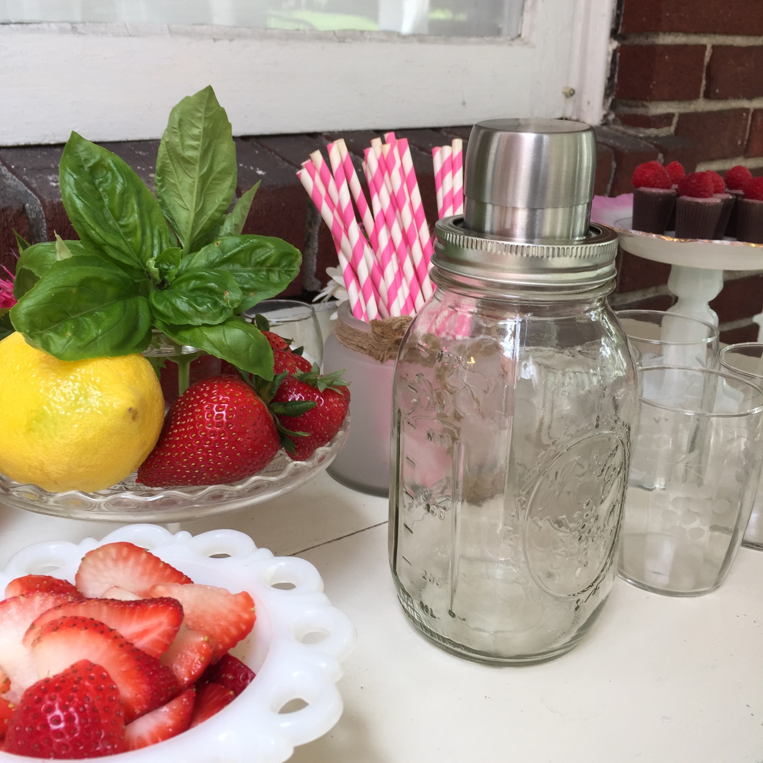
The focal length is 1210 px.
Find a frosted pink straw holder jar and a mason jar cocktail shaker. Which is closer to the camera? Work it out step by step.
Frosted pink straw holder jar: at (363, 403), depth: about 60.4 cm
Mason jar cocktail shaker: at (512, 409), depth: about 50.6 cm
Depths: 50.6 < 60.4
Closer: mason jar cocktail shaker
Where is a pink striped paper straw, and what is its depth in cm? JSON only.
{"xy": [373, 232], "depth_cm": 60.8}
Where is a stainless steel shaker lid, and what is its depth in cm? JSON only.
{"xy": [529, 208], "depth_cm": 44.8}
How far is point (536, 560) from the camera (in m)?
0.50
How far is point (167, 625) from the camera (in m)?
0.42
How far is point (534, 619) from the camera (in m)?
0.50
